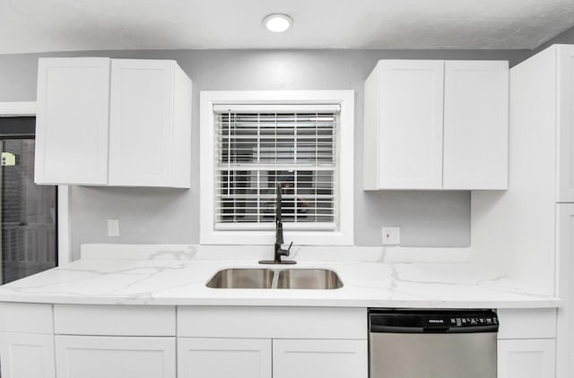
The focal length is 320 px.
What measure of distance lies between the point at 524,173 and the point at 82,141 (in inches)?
94.7

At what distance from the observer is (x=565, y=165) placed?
1.45 meters

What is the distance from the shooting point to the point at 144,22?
1.82 m

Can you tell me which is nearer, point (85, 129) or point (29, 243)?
point (85, 129)

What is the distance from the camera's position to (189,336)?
146 cm

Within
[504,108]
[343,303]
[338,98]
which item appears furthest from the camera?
[338,98]

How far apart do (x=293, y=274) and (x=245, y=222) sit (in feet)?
1.63

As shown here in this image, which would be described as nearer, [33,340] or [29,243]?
[33,340]

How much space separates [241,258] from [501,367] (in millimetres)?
1503

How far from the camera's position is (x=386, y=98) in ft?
5.92

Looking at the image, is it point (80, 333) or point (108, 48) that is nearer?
point (80, 333)

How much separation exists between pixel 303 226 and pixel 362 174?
539mm

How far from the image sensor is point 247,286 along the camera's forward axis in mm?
2072

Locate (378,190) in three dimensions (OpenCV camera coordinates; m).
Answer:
(0.59, 0.01, 2.03)

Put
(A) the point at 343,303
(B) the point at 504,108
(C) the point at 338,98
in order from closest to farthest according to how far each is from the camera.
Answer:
(A) the point at 343,303 → (B) the point at 504,108 → (C) the point at 338,98

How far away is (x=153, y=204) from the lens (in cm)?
215

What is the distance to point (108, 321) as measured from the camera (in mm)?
1471

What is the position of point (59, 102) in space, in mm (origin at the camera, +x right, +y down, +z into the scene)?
(-1275, -486, 1768)

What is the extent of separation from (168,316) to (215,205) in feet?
2.86

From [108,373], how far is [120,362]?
81mm

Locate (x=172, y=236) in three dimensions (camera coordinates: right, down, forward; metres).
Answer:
(-0.78, 0.33, 2.15)

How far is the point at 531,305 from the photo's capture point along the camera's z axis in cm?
142

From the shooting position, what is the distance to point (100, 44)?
208cm
